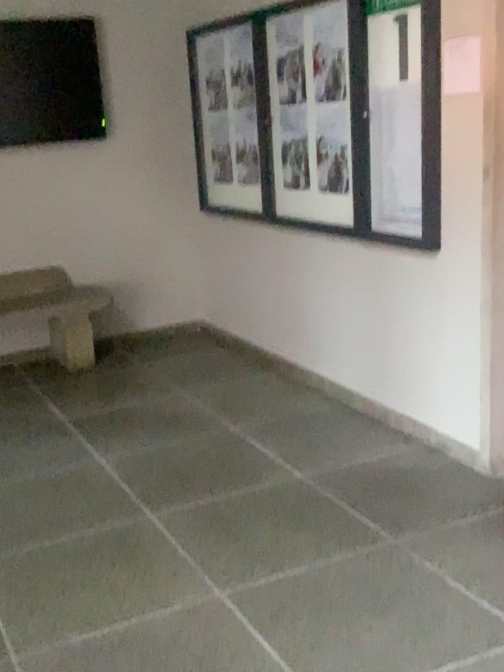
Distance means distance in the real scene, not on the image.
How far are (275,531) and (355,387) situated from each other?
141 centimetres

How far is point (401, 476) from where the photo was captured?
3774 mm

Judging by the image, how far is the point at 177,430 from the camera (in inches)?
176

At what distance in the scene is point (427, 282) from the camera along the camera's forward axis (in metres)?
3.96

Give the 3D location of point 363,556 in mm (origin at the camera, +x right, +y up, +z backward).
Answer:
(389, -771, -3150)

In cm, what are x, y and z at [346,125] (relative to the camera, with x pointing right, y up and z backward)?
(45, 99, -430)

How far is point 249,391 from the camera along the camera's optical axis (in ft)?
16.2

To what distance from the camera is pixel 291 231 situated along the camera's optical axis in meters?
4.91

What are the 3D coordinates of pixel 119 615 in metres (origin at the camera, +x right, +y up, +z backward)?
(-0.43, -0.90, -2.86)

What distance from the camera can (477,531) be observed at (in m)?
3.28

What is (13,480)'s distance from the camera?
13.0 ft

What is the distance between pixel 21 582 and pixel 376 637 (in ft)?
4.10

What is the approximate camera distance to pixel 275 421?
4478mm

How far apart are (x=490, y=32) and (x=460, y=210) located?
682mm

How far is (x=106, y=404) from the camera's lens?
4900 mm
